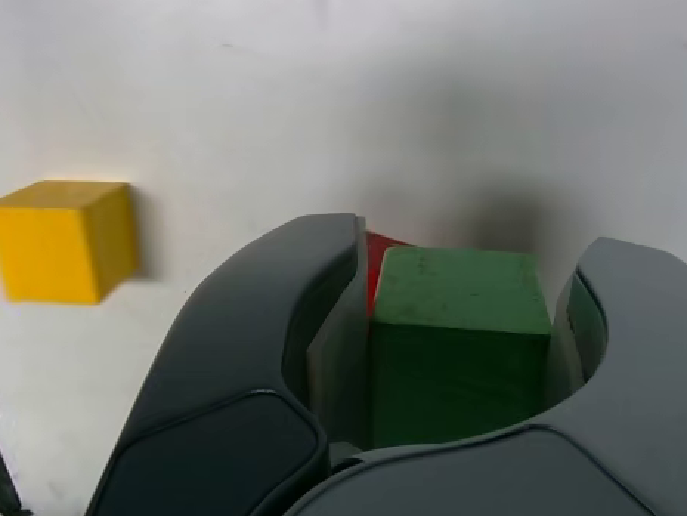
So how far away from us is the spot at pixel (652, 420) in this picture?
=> approximately 6.5 centimetres
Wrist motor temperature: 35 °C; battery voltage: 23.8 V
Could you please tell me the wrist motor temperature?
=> The wrist motor temperature is 35 °C.
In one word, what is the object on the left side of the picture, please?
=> Cube
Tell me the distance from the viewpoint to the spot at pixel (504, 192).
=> approximately 24.1 centimetres
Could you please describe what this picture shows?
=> A dark grey robot gripper has its fingers on either side of a green block, with a bit of something red behind it and a yellow block off to the left on a pale surface.
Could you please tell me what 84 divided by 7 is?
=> 84 divided by 7 is 12.
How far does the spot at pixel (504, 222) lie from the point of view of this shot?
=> approximately 24.5 centimetres
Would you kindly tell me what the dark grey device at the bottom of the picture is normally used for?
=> Grasping and holding objects
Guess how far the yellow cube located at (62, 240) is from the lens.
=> approximately 22.6 centimetres
